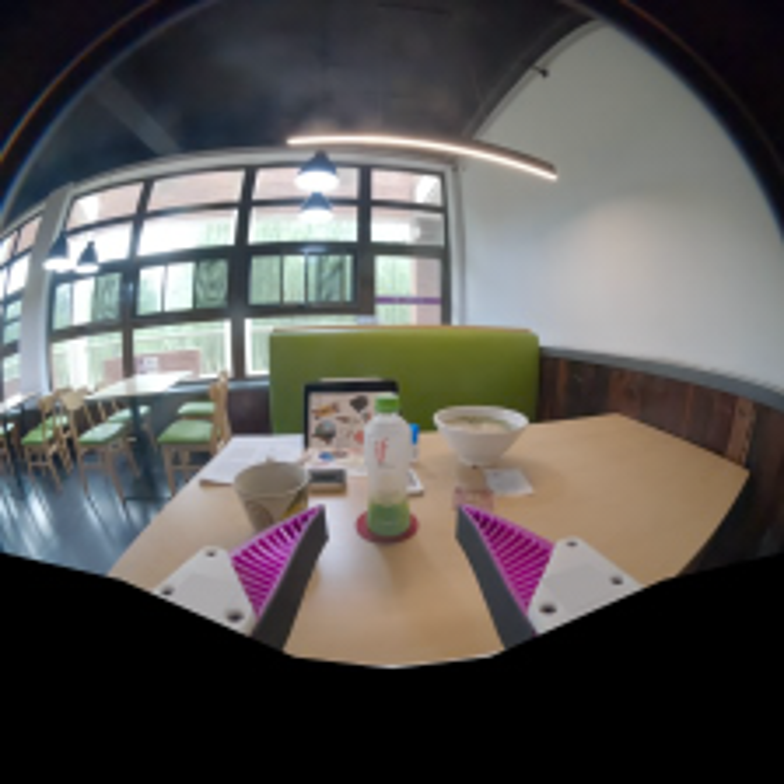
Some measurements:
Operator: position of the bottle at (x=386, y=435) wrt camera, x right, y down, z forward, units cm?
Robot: (-0.7, 5.3, 36.0)
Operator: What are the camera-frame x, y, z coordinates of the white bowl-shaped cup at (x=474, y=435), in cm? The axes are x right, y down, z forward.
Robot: (14.8, 8.1, 53.8)
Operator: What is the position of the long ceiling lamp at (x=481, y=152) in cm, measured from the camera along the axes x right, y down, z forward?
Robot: (37.6, -101.1, 95.5)
